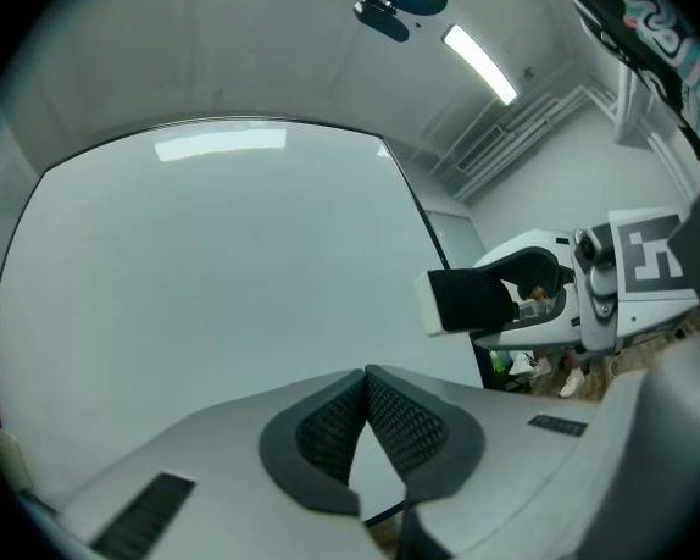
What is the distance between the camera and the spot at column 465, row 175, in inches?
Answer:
109.5 in
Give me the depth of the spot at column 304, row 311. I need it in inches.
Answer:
10.1 in
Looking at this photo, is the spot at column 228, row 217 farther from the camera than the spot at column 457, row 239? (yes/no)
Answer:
No
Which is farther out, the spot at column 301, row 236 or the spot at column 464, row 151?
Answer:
The spot at column 464, row 151
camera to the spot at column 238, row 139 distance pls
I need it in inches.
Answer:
12.8 in
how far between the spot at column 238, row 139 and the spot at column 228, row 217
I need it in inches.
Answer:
9.1 in
